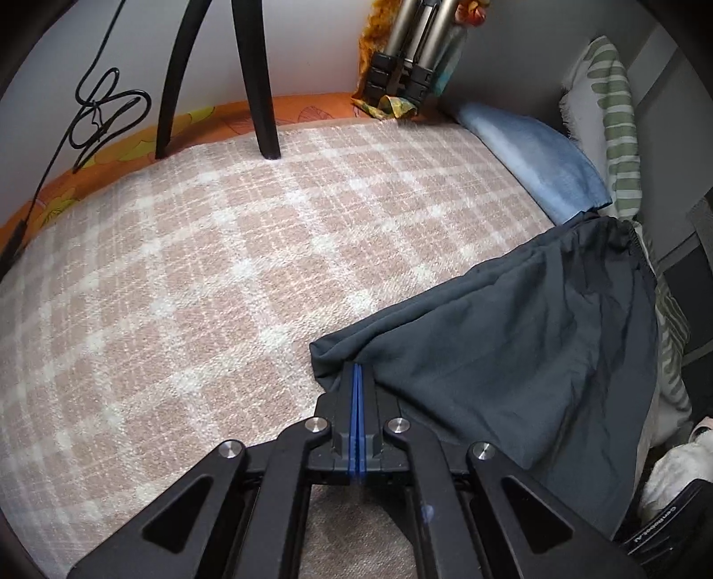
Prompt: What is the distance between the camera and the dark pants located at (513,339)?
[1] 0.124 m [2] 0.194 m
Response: [1]

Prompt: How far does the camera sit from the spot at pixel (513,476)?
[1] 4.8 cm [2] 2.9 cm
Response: [1]

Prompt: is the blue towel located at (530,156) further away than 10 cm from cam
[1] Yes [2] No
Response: [1]

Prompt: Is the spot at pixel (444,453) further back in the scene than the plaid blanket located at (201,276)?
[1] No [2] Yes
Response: [1]

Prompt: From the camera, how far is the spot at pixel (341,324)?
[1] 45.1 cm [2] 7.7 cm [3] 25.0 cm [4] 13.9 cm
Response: [4]

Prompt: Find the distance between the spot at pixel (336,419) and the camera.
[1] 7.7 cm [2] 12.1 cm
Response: [1]

